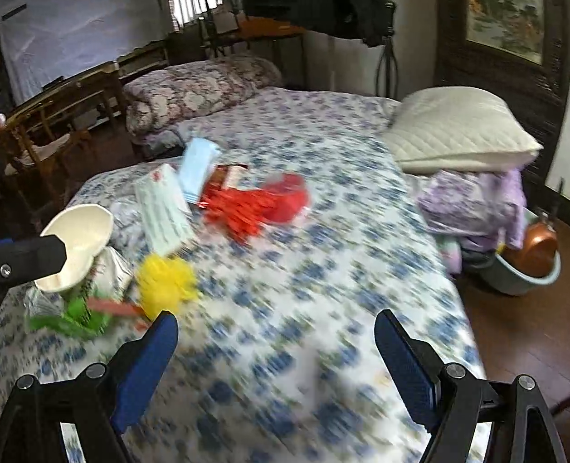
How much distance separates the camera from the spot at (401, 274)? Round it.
20 cm.

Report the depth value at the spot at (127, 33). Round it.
221 cm.

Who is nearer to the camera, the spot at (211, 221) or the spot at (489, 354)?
The spot at (211, 221).

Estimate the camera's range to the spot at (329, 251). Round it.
23 cm.

